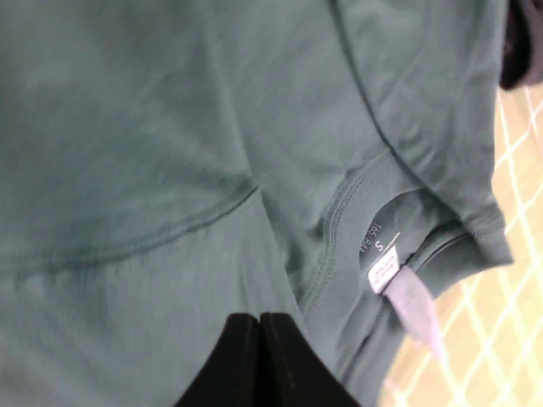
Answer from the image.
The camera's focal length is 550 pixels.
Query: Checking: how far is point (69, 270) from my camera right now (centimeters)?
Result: 16.4 cm
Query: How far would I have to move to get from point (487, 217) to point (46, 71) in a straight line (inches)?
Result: 8.3 in
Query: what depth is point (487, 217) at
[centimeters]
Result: 27.1 cm
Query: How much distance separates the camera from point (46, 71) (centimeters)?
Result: 15.0 cm
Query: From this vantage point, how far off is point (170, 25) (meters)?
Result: 0.174 m
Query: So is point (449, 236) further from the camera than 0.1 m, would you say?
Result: yes
